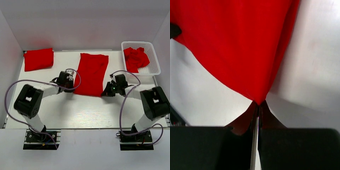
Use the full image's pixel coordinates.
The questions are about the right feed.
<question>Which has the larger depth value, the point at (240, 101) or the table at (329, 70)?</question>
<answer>the point at (240, 101)</answer>
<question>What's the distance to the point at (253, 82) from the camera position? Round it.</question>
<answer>6 in</answer>
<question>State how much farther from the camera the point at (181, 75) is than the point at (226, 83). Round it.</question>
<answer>6 in</answer>
